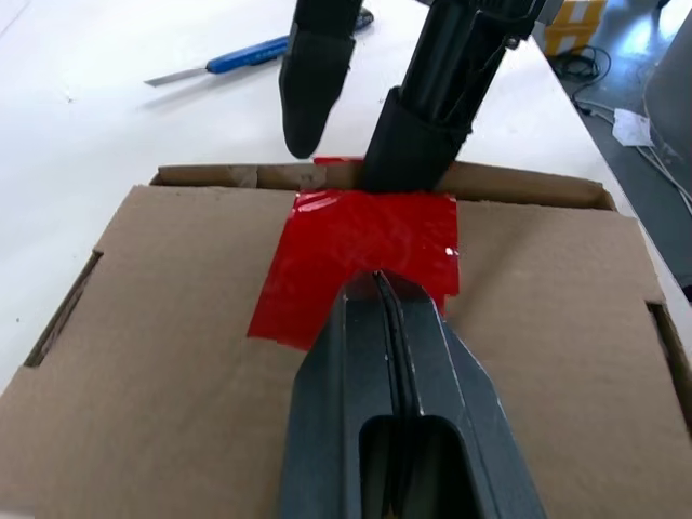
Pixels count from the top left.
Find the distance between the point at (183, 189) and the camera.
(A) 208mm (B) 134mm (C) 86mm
(B)
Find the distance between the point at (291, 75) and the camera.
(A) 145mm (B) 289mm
(A)
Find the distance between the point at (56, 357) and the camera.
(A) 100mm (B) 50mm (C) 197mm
(A)
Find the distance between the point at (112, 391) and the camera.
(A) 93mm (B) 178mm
(A)
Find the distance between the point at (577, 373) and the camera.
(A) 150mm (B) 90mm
(B)
